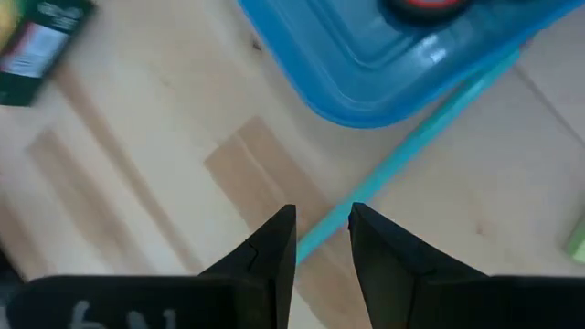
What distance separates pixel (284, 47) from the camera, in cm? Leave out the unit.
12.8

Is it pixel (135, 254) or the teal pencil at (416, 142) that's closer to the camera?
teal pencil at (416, 142)

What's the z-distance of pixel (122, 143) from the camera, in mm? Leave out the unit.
157

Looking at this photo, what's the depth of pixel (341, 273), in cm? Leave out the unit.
13.9

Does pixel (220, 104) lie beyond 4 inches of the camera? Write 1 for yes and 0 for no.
1

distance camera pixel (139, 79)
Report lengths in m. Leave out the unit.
0.151

